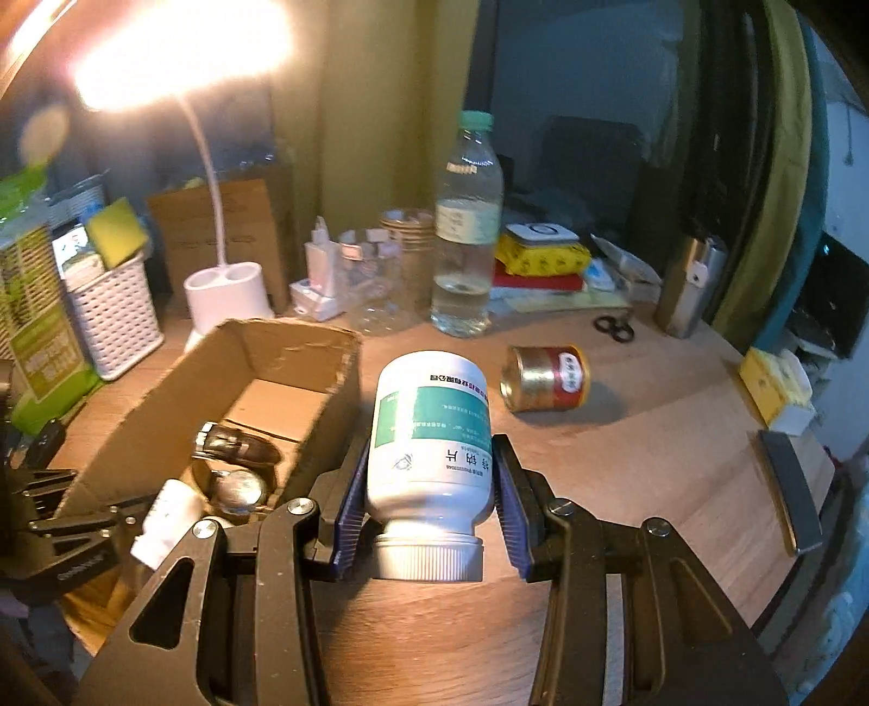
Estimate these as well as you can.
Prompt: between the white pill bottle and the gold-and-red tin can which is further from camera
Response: the gold-and-red tin can

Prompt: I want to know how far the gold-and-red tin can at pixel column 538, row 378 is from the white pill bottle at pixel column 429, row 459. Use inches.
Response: ~7.1 in

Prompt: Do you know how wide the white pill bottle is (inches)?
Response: ~1.5 in

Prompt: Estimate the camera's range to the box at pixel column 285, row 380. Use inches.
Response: ~11.0 in

